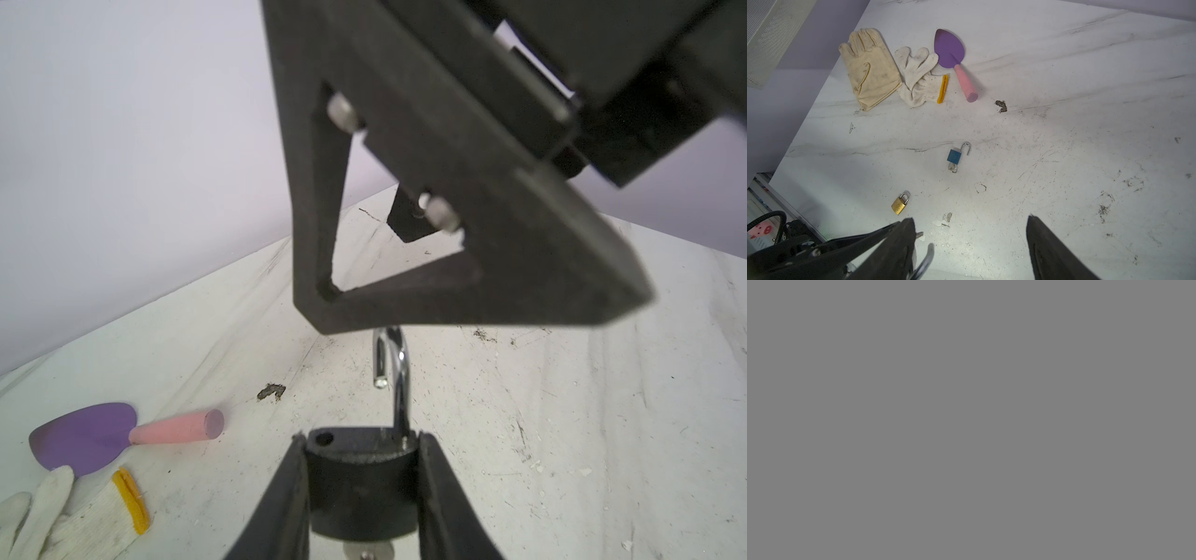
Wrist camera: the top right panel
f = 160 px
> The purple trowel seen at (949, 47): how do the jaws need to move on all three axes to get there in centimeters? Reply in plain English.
4.2 cm left, 9.4 cm up and 38.2 cm forward in the gripper frame.
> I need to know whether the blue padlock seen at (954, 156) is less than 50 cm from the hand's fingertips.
Yes.
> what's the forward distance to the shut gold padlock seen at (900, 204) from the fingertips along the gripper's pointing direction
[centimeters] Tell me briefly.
18.0 cm more.
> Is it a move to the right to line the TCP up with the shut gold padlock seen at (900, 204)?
No.
